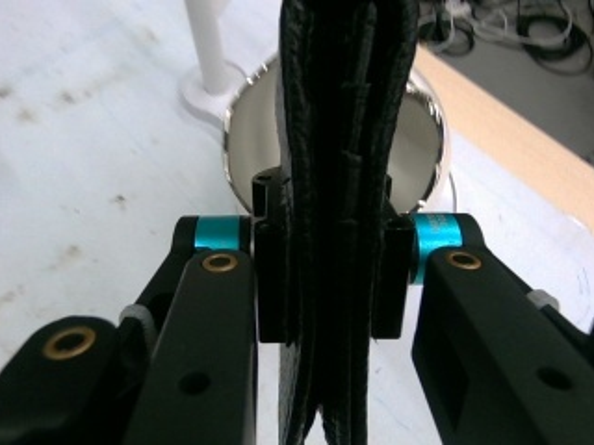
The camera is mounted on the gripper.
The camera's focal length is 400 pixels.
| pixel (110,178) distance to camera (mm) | 316 |
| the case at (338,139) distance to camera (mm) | 76 |
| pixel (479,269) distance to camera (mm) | 76 |
